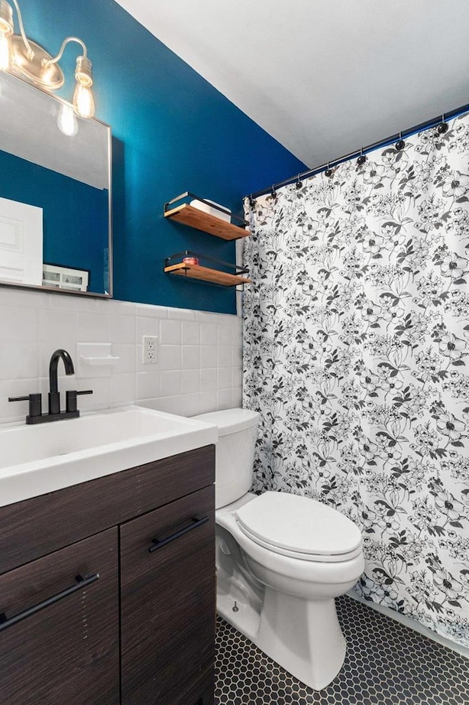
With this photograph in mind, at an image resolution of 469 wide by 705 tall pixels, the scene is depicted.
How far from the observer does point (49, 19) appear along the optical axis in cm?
116

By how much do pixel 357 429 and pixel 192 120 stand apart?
1655 millimetres

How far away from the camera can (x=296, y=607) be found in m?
1.23

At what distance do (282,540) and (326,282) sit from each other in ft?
3.68

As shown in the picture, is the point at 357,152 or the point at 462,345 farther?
the point at 357,152

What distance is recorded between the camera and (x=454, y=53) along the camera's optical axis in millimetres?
1557

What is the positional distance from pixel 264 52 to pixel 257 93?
9.5 inches

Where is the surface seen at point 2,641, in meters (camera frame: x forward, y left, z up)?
(0.61, 0.42, -0.52)

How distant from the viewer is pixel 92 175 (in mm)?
1253

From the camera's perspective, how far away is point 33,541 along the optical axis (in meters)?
0.65

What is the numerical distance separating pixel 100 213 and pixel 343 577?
1.52m

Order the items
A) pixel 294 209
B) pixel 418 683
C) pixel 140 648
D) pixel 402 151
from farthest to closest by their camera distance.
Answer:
1. pixel 294 209
2. pixel 402 151
3. pixel 418 683
4. pixel 140 648

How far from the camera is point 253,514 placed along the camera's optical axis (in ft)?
4.37

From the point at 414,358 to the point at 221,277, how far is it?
93 cm

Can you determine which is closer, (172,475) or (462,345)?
(172,475)

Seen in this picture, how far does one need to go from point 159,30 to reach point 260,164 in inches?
32.0

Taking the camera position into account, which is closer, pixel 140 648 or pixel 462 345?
pixel 140 648

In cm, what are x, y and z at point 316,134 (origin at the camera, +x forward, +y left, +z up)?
(214, -51, 136)

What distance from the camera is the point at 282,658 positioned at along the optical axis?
48.6 inches

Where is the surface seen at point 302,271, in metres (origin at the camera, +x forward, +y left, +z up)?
(1.73, -0.35, 0.41)

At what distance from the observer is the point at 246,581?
1.52 m

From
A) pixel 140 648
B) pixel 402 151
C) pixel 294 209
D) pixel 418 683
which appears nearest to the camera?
pixel 140 648

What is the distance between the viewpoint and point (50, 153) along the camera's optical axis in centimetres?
116
